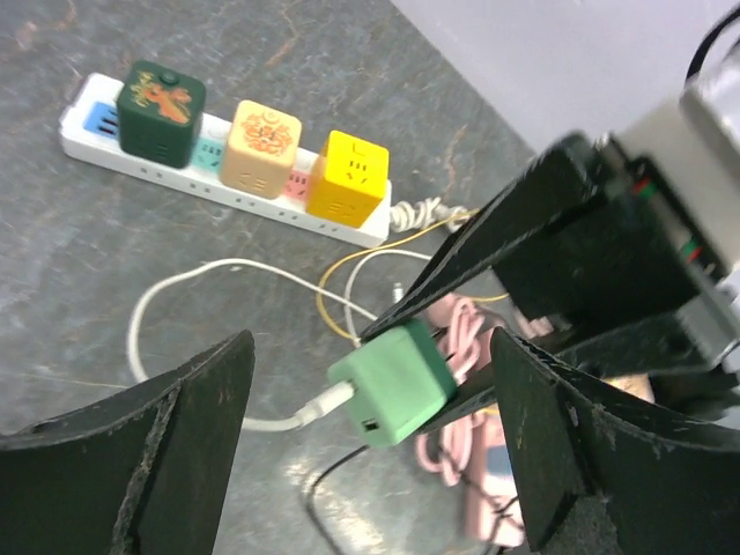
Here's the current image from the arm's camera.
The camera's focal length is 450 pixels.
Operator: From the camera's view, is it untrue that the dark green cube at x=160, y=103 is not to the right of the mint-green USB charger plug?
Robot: No
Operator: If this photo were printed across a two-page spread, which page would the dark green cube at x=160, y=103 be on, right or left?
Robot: Left
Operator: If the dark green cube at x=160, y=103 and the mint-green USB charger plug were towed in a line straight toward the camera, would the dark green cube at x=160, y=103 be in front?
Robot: No
